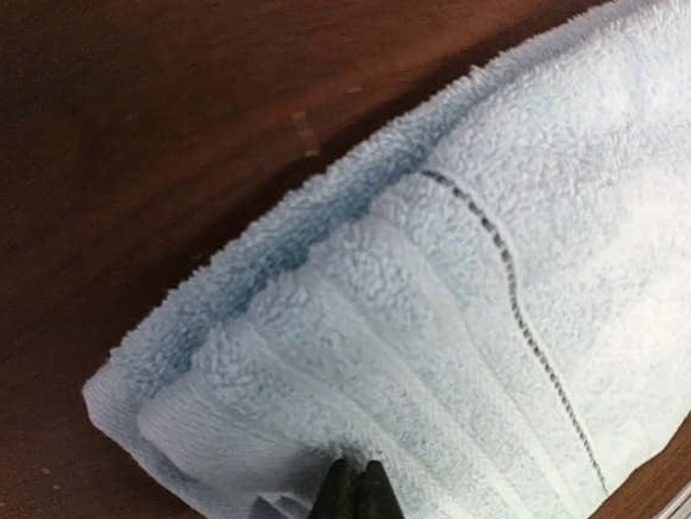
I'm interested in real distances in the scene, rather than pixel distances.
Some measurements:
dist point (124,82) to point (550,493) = 171 millimetres
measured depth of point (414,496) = 97 millimetres
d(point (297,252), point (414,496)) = 73 millimetres
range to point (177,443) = 76 millimetres
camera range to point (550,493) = 108 millimetres
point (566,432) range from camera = 107 millimetres
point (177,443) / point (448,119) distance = 95 millimetres
